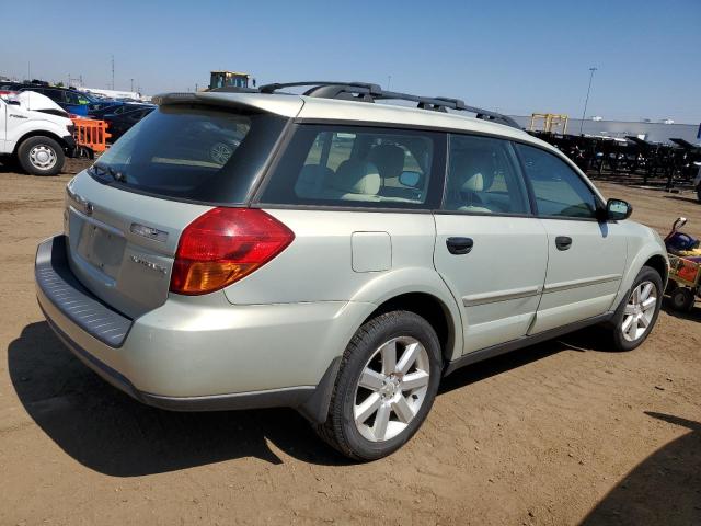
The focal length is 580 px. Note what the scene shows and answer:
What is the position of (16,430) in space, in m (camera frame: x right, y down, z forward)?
(-1.67, 0.84, 2.91)

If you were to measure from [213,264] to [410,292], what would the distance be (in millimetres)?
968

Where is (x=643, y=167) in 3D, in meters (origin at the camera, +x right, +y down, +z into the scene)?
(14.72, -4.81, 29.11)

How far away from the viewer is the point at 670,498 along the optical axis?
2.84 meters

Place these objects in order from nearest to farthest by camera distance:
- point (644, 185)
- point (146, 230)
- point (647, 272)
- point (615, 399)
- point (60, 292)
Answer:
point (146, 230)
point (60, 292)
point (615, 399)
point (647, 272)
point (644, 185)

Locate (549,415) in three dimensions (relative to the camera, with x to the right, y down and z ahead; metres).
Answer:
(1.24, 0.95, 3.60)

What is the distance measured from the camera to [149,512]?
2420 mm

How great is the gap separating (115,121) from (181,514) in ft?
58.6

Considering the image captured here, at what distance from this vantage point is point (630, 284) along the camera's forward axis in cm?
454

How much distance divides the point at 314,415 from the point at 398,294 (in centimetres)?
66

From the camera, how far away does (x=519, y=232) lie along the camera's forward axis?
336cm

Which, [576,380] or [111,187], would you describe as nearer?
[111,187]

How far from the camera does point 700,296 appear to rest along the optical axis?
594cm

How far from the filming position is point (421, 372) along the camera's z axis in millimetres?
3021

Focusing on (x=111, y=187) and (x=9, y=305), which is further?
(x=9, y=305)

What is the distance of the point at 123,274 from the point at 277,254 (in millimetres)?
707

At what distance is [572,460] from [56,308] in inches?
108

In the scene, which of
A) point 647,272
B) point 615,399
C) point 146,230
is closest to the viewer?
point 146,230

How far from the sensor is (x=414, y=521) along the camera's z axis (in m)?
2.53

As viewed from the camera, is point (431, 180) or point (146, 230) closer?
point (146, 230)

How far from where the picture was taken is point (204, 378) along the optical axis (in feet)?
7.41

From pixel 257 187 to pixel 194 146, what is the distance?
0.51 metres

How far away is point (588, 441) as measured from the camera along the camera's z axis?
11.0 feet
